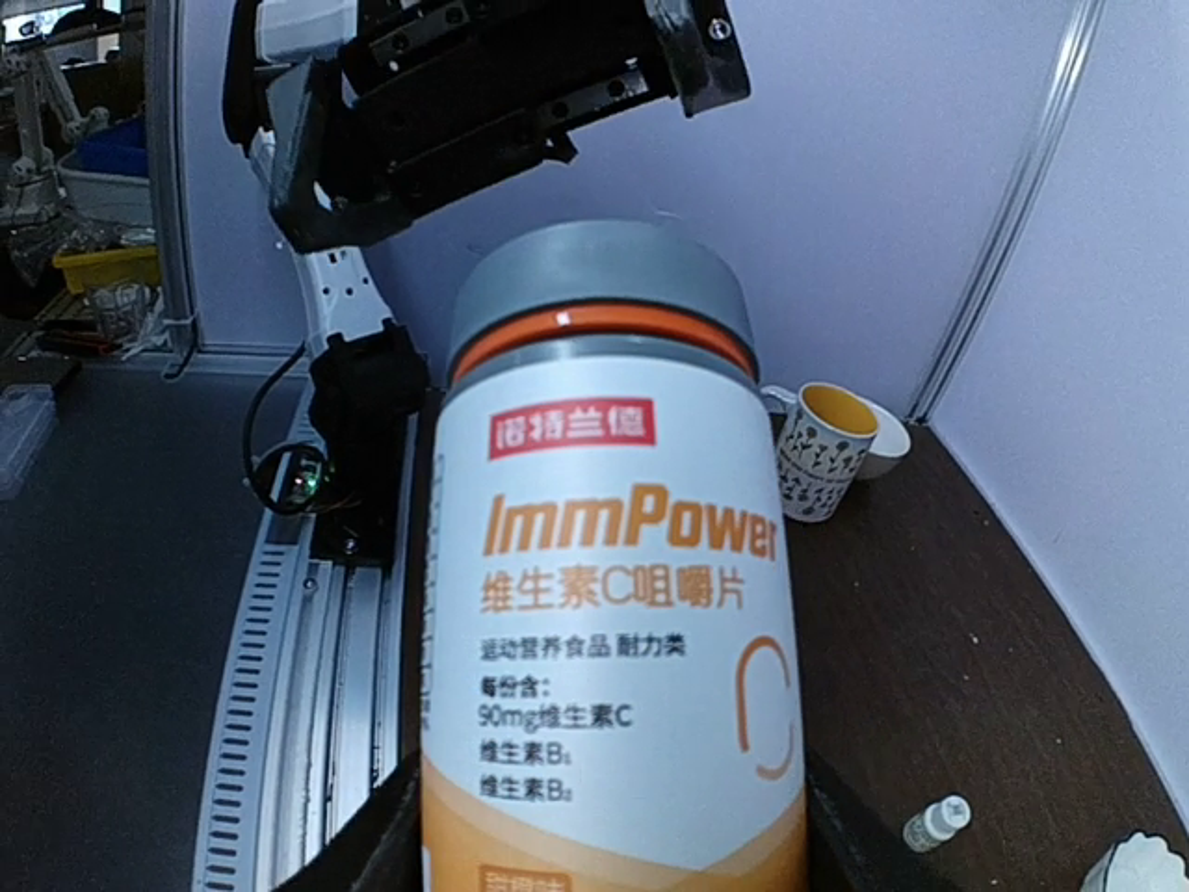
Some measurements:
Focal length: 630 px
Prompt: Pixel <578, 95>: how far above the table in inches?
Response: 14.6

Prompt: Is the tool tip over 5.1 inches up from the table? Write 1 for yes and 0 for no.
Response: 1

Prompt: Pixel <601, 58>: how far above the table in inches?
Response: 15.2

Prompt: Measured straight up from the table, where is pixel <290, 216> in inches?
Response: 13.7

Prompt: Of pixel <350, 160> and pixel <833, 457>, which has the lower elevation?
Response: pixel <833, 457>

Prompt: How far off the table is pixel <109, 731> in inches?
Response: 0.0

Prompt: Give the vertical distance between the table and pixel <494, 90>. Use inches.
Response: 14.6

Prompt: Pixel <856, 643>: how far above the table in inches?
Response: 0.0

